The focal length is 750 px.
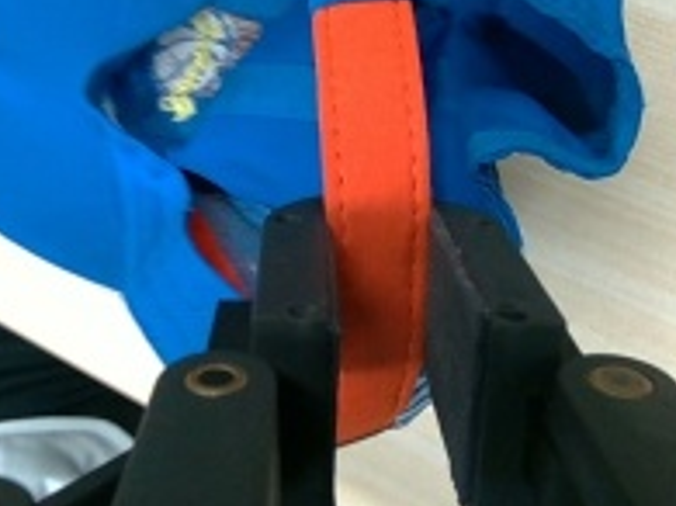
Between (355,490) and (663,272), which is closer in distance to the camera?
(663,272)

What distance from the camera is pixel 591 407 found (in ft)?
0.228

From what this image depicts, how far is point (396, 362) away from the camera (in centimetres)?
11.4

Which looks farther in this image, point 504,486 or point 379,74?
point 379,74

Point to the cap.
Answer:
[98,22]

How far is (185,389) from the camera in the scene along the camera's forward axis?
0.071 meters

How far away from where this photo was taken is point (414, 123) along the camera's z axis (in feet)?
0.353

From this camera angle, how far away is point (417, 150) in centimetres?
10.8

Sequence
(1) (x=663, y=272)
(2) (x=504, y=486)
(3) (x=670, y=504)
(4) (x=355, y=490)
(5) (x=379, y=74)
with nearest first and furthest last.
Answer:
(3) (x=670, y=504)
(2) (x=504, y=486)
(5) (x=379, y=74)
(1) (x=663, y=272)
(4) (x=355, y=490)

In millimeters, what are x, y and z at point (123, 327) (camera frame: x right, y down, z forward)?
(-80, 27, 278)

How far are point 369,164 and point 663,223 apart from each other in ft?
0.475

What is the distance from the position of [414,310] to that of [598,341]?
140mm

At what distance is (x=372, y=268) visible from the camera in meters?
0.109

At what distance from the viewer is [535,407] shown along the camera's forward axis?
3.09 inches

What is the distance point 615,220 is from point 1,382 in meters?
0.311

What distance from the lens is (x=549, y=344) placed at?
0.076 metres

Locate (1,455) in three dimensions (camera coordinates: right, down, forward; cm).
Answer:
(-16.3, 9.8, 36.1)
